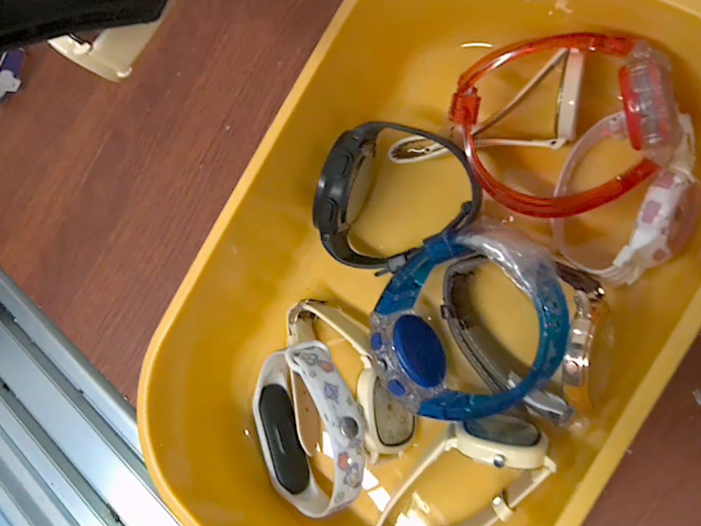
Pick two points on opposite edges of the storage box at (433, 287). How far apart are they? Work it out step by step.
Real size ≈ 16.7 cm
Edges: (244, 174), (647, 415)
Size in the image = sqrt((647 - 244)^2 + (415 - 174)^2) = 470 px
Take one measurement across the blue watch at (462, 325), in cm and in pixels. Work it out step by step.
Real size ≈ 7.6 cm
Edges: (373, 351), (566, 296)
Size in the image = sqrt((566 - 373)^2 + (351 - 296)^2) = 201 px
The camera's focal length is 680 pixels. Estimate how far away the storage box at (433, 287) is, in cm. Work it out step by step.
Distance = focal length * real size / size in the image = 680 * 16.7 / 470 = 24.2 cm
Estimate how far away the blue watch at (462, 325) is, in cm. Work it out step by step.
Distance = focal length * real size / size in the image = 680 * 7.6 / 201 = 25.7 cm
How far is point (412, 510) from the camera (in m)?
0.28
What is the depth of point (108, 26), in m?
0.22
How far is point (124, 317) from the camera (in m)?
0.37
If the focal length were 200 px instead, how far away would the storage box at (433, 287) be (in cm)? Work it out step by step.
Distance = focal length * real size / size in the image = 200 * 16.7 / 470 = 7.1 cm
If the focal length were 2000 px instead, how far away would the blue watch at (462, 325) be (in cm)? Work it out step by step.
Distance = focal length * real size / size in the image = 2000 * 7.6 / 201 = 75.6 cm
